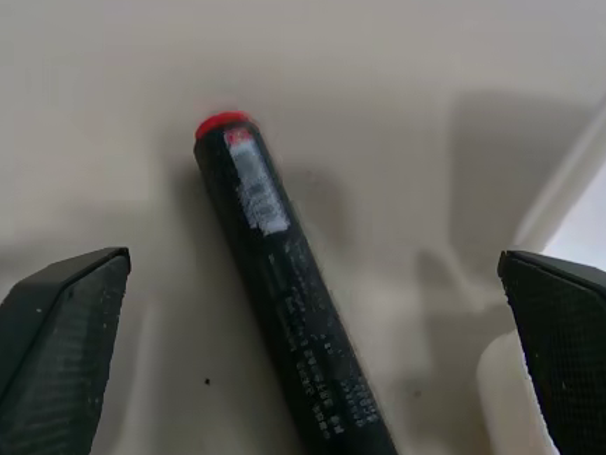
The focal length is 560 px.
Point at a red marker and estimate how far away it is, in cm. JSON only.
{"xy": [298, 350], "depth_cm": 10.8}
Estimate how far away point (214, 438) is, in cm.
10.7
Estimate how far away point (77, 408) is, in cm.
7.6
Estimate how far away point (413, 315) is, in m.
0.128
